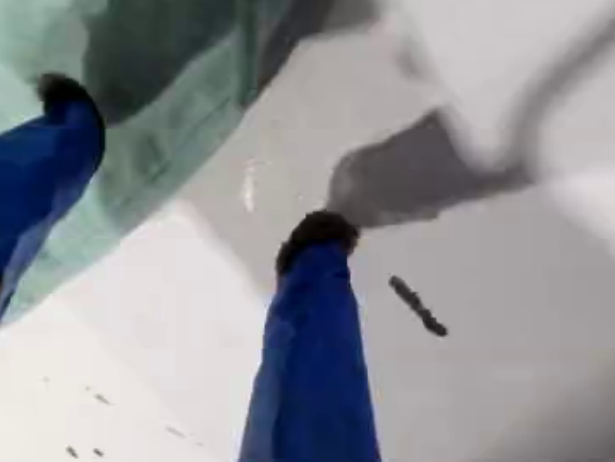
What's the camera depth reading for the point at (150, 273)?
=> Around 17.0 centimetres
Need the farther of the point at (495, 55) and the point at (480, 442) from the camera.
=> The point at (480, 442)
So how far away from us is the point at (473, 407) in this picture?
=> Around 16.5 centimetres
